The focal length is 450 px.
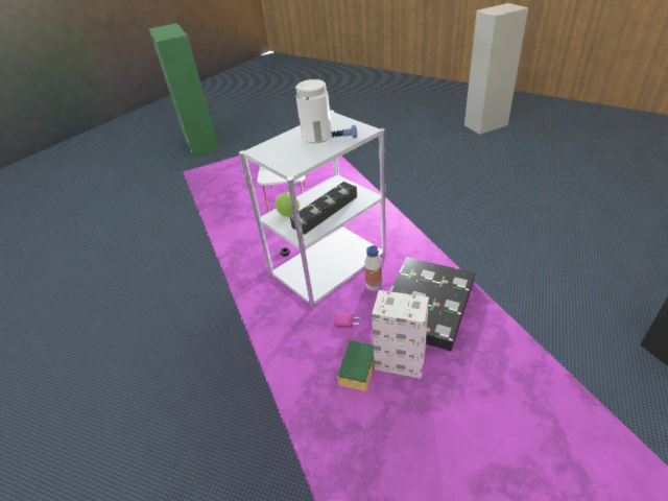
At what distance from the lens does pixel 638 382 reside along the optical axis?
1.642 metres

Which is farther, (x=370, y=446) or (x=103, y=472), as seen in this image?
(x=103, y=472)

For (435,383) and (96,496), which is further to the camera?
(96,496)

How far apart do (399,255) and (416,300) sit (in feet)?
1.282

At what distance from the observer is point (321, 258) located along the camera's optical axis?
1.258 m

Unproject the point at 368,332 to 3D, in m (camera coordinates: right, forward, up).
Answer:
(0.083, 1.056, -0.194)

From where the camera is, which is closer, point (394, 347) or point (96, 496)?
point (394, 347)

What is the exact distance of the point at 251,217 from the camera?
1459mm

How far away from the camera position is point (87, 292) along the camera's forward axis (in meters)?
2.283

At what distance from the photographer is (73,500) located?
149.7 centimetres

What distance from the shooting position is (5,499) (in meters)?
1.520

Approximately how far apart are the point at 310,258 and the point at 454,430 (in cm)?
59.9

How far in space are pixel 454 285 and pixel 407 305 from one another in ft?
0.915

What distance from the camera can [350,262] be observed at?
1234mm

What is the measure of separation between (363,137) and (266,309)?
49.2 centimetres

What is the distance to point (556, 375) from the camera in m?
0.928

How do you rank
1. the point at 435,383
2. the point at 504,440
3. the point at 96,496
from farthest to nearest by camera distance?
the point at 96,496 > the point at 435,383 > the point at 504,440

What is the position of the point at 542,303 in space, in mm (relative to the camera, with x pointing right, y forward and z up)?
(920, 1967, -233)

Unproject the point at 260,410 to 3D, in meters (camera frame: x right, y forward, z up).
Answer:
(-0.279, 1.690, -0.608)

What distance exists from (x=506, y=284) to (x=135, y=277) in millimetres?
1869

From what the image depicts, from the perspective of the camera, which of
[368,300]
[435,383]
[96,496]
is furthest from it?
[96,496]

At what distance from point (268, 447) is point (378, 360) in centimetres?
84.5

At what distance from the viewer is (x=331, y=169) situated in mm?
1649
